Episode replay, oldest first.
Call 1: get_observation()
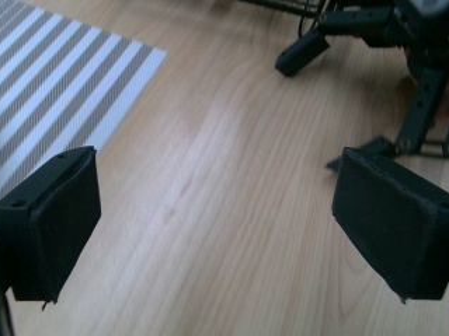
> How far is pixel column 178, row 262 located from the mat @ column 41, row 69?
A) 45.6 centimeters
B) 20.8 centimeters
B
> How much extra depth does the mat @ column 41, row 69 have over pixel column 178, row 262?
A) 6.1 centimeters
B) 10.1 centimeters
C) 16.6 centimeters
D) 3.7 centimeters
A
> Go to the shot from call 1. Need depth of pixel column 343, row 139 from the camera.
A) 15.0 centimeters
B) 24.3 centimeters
B
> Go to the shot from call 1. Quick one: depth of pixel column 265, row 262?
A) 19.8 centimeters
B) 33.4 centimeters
A
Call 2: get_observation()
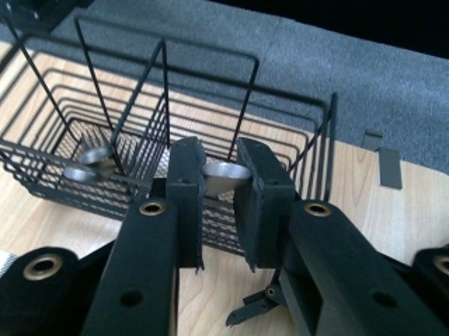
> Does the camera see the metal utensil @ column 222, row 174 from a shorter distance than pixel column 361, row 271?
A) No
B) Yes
A
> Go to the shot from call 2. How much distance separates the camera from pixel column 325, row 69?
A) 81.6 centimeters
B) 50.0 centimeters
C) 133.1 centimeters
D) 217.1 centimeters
C
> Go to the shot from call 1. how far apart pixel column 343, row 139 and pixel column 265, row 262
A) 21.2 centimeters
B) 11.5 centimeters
B
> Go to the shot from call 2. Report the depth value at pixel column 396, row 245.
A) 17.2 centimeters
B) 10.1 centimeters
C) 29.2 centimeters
C
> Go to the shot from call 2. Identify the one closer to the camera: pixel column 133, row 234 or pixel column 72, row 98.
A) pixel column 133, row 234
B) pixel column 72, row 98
A
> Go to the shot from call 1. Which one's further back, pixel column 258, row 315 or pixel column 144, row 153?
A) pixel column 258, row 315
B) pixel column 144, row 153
B
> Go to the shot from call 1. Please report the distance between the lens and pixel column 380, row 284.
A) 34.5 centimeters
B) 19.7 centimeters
B
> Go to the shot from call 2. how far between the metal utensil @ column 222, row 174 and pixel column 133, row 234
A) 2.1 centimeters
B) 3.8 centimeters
B
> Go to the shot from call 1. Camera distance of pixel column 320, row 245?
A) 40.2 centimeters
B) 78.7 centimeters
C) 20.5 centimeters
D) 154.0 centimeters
C
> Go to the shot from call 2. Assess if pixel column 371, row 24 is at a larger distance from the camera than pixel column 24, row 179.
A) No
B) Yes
B
